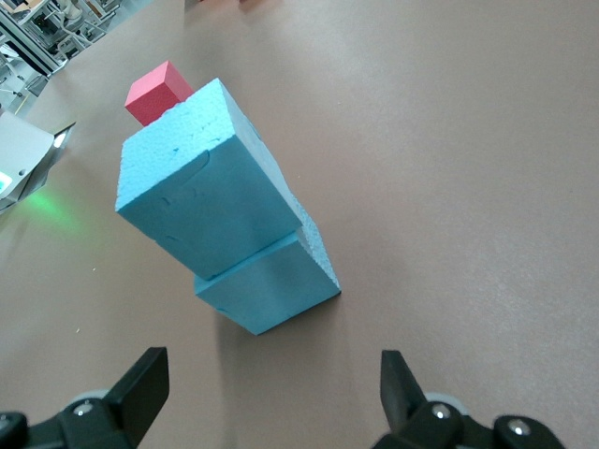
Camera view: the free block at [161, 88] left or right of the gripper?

left

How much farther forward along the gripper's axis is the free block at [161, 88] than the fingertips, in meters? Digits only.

0.281

